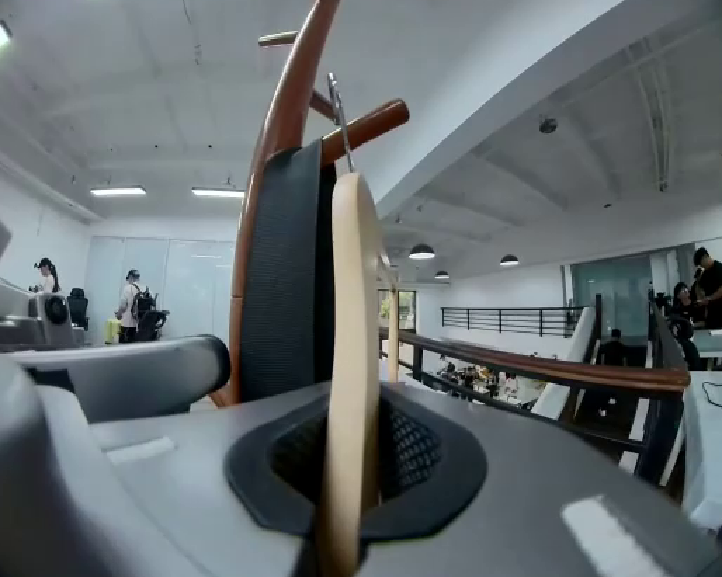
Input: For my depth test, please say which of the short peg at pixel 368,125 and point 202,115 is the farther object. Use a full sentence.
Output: Checking the short peg at pixel 368,125 against point 202,115, the farther from the camera turns out to be point 202,115.
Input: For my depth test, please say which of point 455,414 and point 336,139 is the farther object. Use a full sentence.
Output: Checking point 455,414 against point 336,139, the farther from the camera turns out to be point 336,139.
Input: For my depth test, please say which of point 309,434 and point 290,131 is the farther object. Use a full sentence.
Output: Checking point 309,434 against point 290,131, the farther from the camera turns out to be point 290,131.
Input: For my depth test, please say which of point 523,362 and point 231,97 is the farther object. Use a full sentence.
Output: Checking point 523,362 against point 231,97, the farther from the camera turns out to be point 231,97.
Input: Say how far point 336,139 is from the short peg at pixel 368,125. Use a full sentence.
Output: From point 336,139 to the short peg at pixel 368,125 it is 2 centimeters.
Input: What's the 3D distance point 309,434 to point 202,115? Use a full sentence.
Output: A string stretched from point 309,434 to point 202,115 would measure 382 centimeters.
